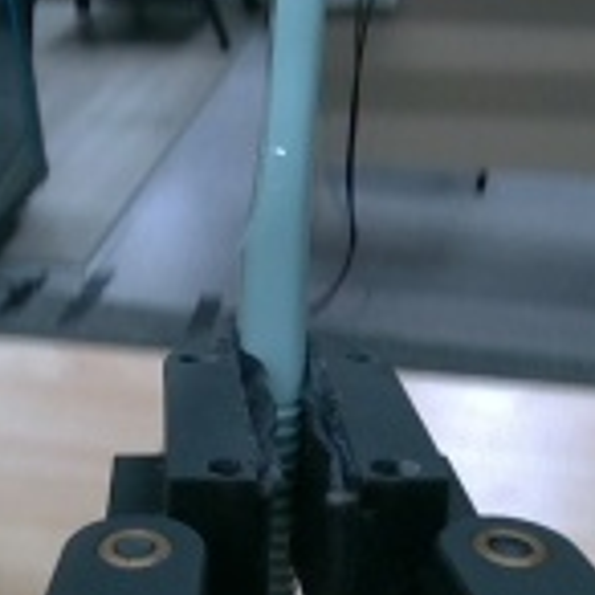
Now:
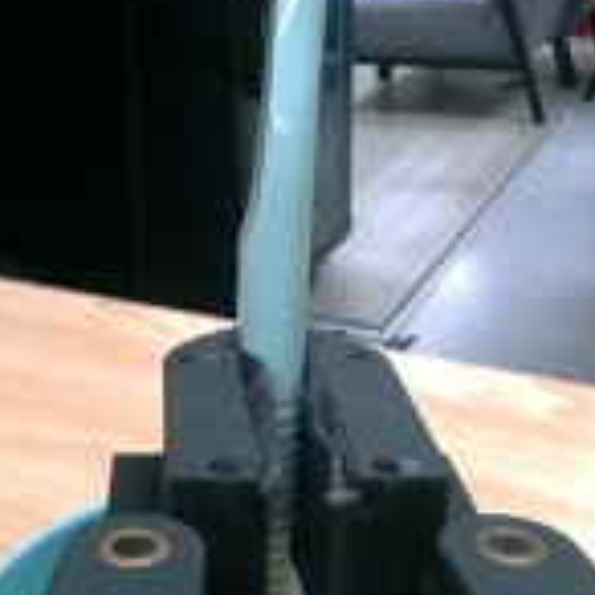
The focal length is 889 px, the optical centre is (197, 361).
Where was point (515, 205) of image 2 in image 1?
[204, 135]
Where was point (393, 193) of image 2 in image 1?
[93, 129]
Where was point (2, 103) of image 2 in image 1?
out of view
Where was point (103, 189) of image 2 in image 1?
out of view
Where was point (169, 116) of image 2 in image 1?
out of view
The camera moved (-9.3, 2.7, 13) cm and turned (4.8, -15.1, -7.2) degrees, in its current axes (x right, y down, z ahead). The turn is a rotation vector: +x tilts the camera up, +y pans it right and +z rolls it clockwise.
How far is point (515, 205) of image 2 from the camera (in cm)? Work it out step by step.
Match in image 1: (204, 135)
Lens distortion: small
Without the rotation = (204, 135) rotated by (-4.8, 15.1, 7.2) degrees = (466, 223)
Disparity in x = 466 - 515 = -49 px
Pixels from centre = 466 - 197 = 269 px
Depth = (focal length × move right - pixels from centre × move ahead) / disparity = (889 × (-9.3) - 269 × 13) / (-49) = (-8267.7 - 3497) / (-49) = -11764.7 / (-49) = 240.1 cm
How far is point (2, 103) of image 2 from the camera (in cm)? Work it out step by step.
Match in image 1: out of view, so can't triangulate
Depth by eye ≈ 143.3 cm
